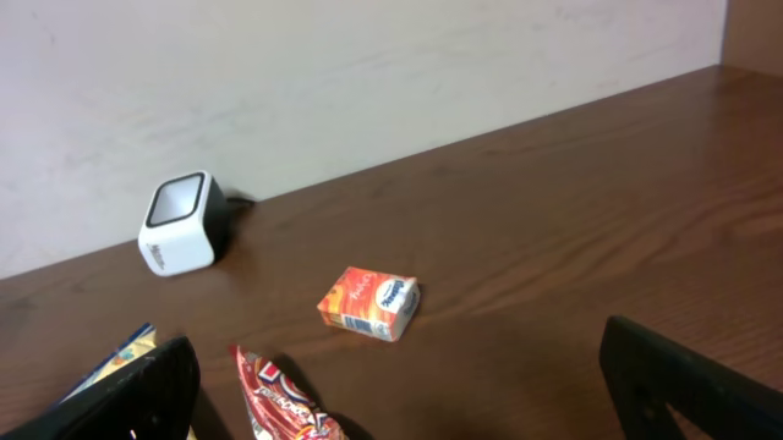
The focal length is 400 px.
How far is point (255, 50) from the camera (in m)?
0.508
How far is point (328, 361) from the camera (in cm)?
31.6
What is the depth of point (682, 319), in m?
0.263
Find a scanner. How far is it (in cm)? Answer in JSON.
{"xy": [180, 225], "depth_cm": 46.7}
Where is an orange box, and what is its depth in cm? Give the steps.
Location: (371, 303)
Edges: (328, 291), (414, 312)
Apparent size = √((414 − 328)² + (312 − 291)²) = 89 px
Physical size ≈ 7.5 cm
Depth = focal length × physical size / apparent size = 400 × 7.5 / 89 = 33.7 cm
